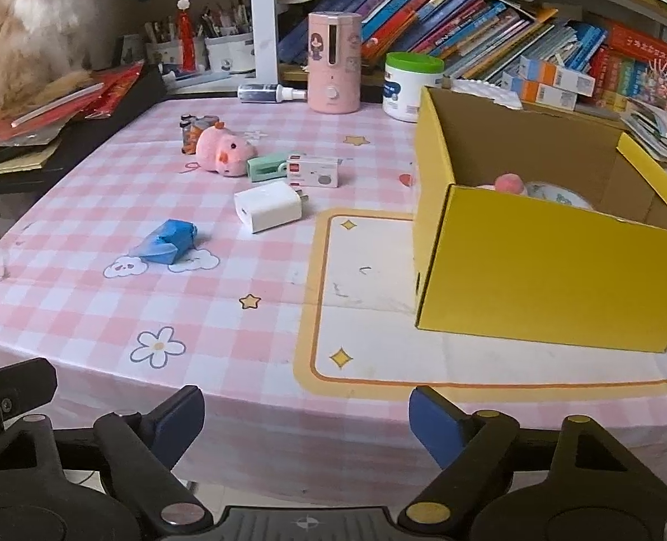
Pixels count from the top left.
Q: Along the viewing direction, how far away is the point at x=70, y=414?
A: around 28.6 centimetres
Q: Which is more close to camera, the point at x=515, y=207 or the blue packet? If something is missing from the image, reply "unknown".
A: the point at x=515, y=207
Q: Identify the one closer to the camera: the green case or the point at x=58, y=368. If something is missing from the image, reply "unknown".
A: the point at x=58, y=368
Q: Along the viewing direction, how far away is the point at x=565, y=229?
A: around 22.7 centimetres
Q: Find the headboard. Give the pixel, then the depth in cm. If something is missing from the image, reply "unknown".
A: unknown
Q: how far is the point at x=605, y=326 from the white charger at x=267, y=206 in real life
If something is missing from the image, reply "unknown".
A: around 30.5 centimetres
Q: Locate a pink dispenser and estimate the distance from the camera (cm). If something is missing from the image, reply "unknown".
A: x=334, y=62, 58.1 centimetres
